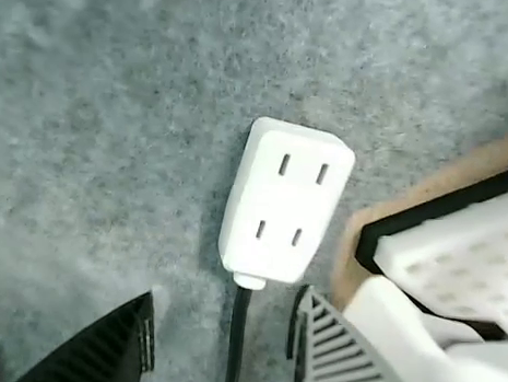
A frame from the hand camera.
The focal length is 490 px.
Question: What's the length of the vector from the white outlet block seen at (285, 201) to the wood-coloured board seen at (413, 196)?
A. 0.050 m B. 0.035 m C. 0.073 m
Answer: A

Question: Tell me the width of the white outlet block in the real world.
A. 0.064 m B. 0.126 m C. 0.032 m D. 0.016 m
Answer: C

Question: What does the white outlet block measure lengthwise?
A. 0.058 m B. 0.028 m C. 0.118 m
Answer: A

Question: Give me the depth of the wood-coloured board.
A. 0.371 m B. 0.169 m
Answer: B

